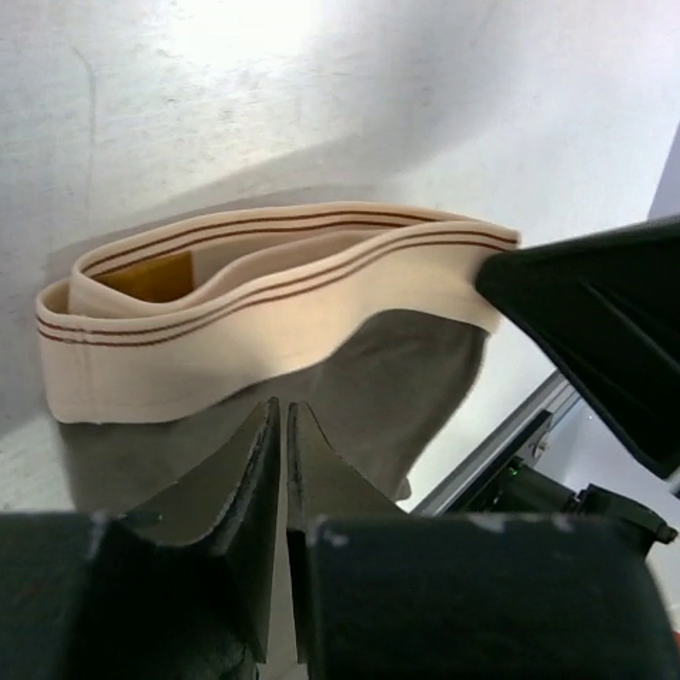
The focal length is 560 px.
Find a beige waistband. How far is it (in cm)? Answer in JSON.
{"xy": [177, 315], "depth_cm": 13.2}
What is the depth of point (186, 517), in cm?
7.4
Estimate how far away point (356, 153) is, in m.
0.202
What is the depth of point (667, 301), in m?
0.137
